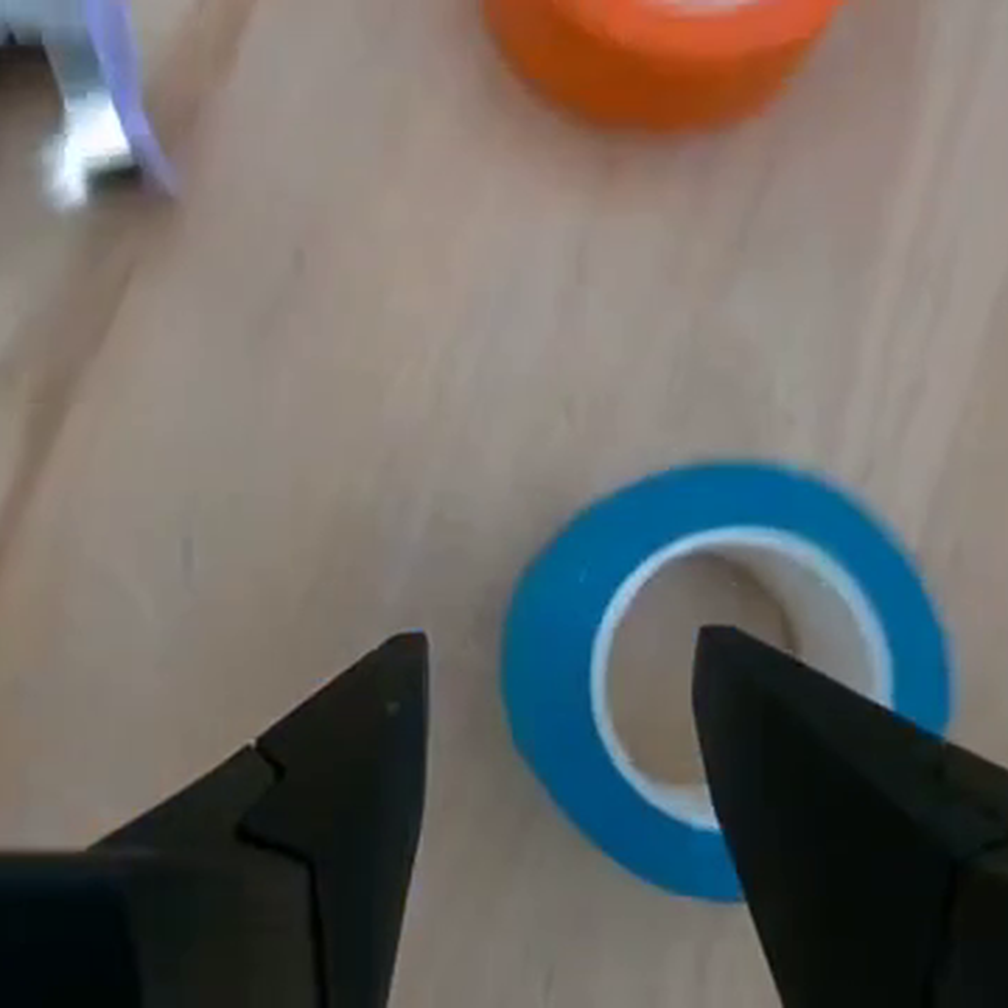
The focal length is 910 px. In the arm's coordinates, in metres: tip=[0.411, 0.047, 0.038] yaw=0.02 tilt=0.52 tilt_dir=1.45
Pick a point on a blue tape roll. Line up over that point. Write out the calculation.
Blue tape roll: pixel (558, 659)
Where the gripper would land: (541, 661)
Error right in the image ≈ 0.002 m
Error up in the image ≈ 0.000 m
Image right, in the arm's axes = (cos(yaw), sin(yaw)) = (cos(0.02), sin(0.02)) = (1.000, 0.020)
Image up, in the arm's axes = (-sin(yaw), cos(yaw)) = (-0.020, 1.000)
Move = error right * image right + error up * image up = 0.002 * (1.000, 0.020) + 0.000 * (-0.020, 1.000) = (0.002, 0.000) m
Goal = tip + move = (0.411, 0.047) + (0.002, 0.000) = (0.413, 0.047) m
Length of the move = sqrt(0.002^2 + 0.000^2) = 0.002 m
Lined up to begin with (within 0.02 m)? 0.002 < 0.02, so yes
